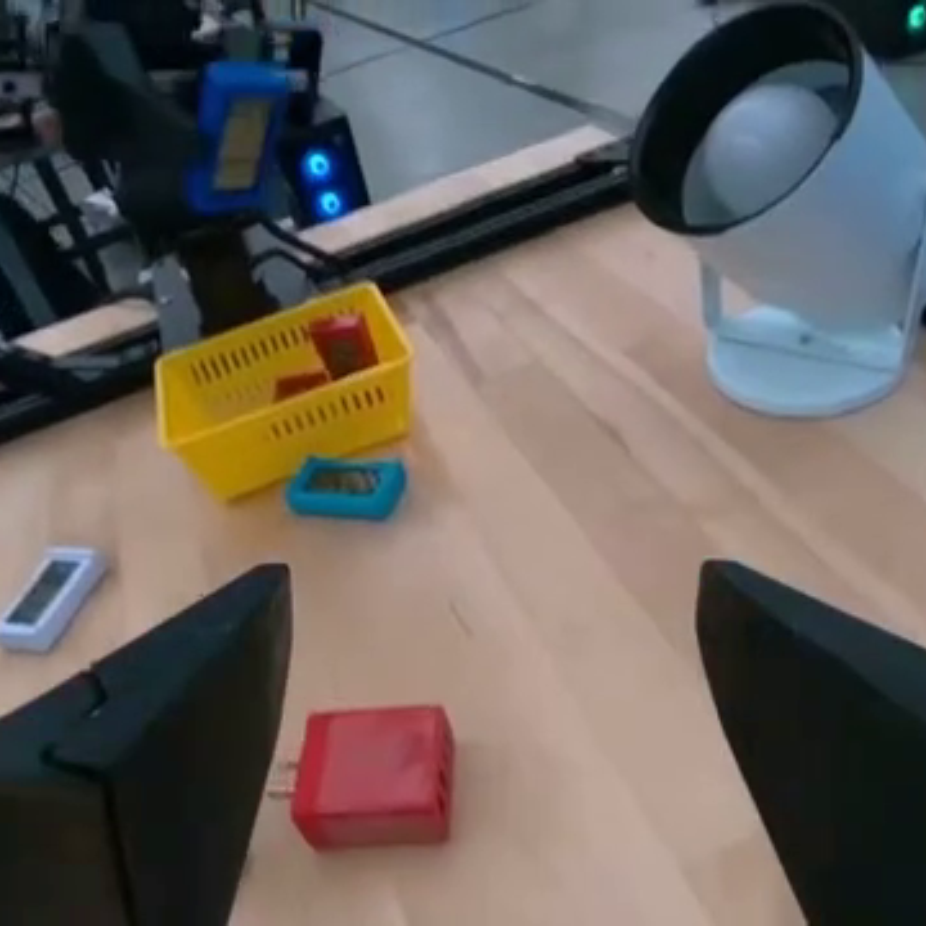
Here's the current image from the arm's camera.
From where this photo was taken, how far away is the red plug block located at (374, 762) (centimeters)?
about 31.4 cm
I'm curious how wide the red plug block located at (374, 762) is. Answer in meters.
about 0.058 m
